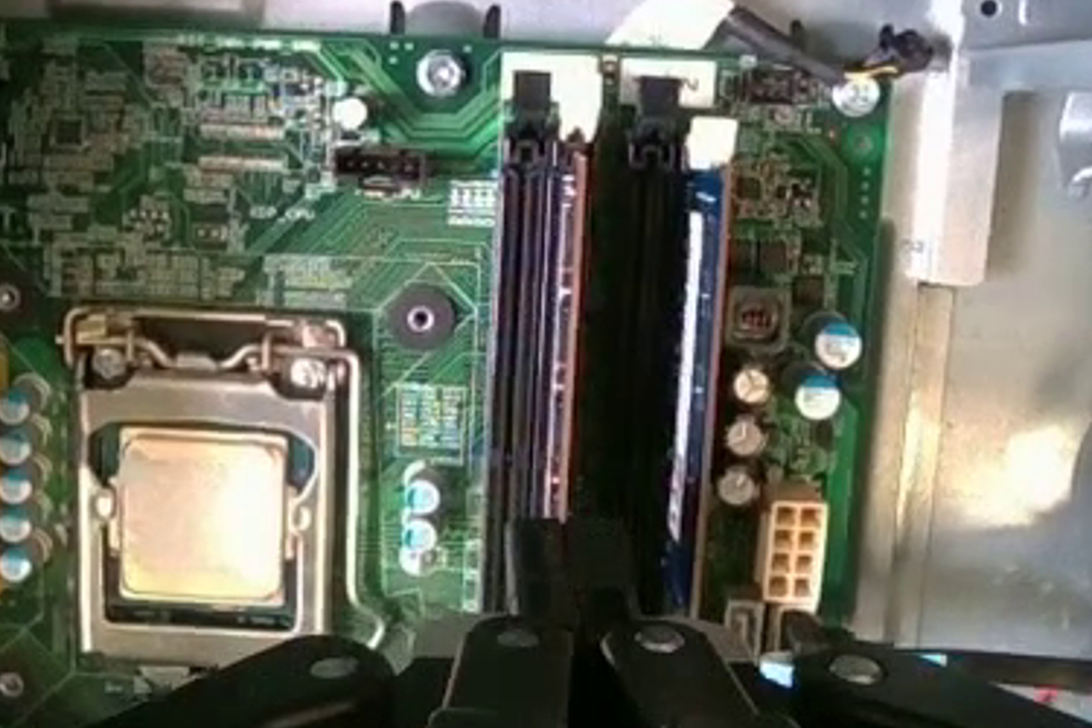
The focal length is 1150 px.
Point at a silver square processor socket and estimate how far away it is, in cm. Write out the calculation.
Position in the image: (199, 540)
Opposite edges: (200, 429), (200, 604)
Apparent size = 604 − 429 = 175 px
Physical size ≈ 3.3 cm
Depth = focal length × physical size / apparent size = 1150 × 3.3 / 175 = 21.7 cm
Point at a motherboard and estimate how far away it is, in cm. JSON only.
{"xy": [97, 359], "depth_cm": 20.6}
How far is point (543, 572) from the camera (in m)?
0.143
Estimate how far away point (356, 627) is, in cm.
21.5
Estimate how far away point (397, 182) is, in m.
0.195
